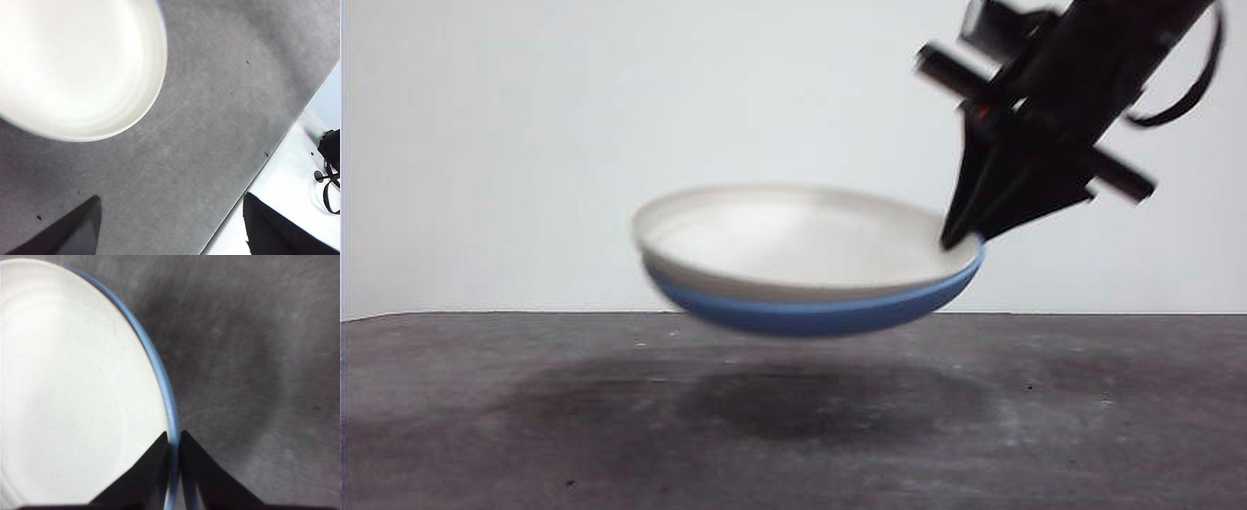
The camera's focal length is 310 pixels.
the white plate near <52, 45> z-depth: 29 centimetres
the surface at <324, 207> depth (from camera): 48 centimetres
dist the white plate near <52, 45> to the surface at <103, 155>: 13 centimetres
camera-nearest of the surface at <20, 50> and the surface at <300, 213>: the surface at <20, 50>
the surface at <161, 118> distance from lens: 41 centimetres
